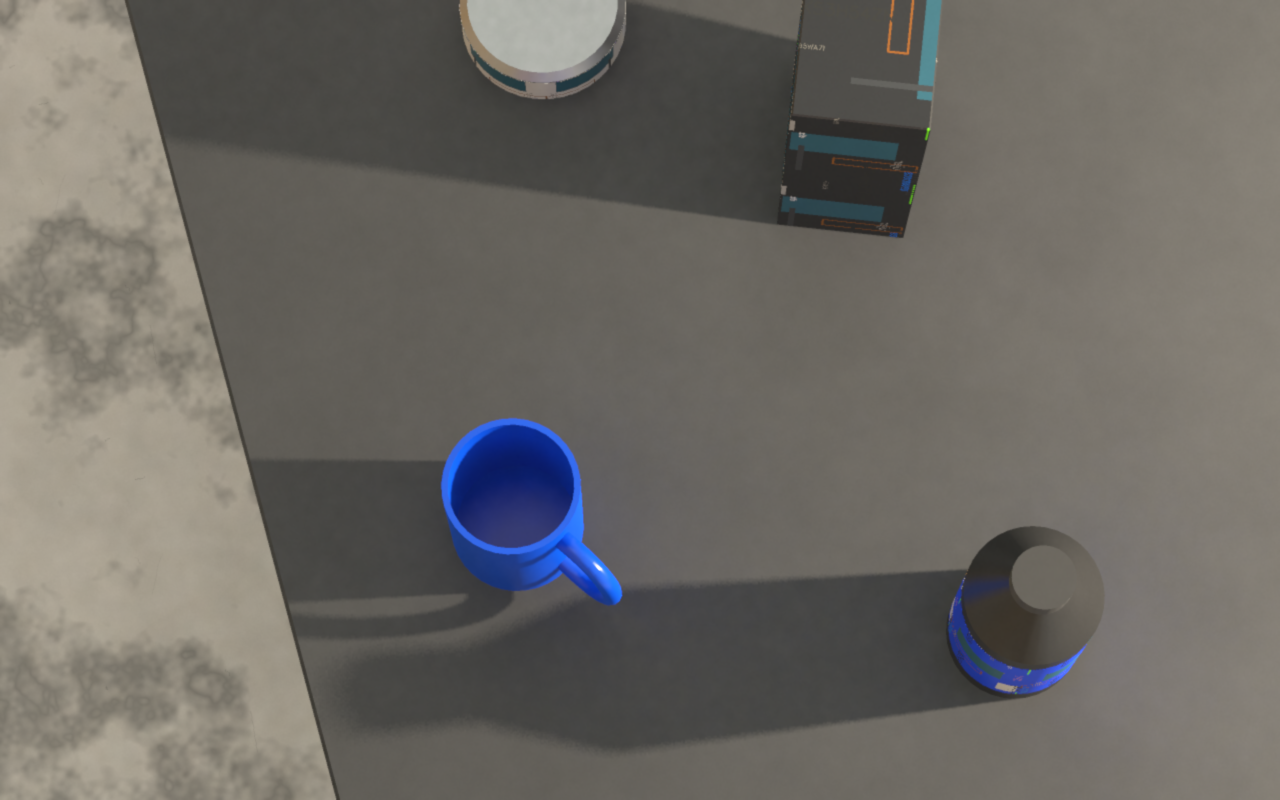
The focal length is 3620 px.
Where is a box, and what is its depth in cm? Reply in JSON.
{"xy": [859, 114], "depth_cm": 168.3}
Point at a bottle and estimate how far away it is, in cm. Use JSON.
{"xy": [1024, 612], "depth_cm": 168.1}
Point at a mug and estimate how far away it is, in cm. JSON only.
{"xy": [520, 507], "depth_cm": 181.7}
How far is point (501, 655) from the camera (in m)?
1.804
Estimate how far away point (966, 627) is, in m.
1.721
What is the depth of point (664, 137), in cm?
186.8
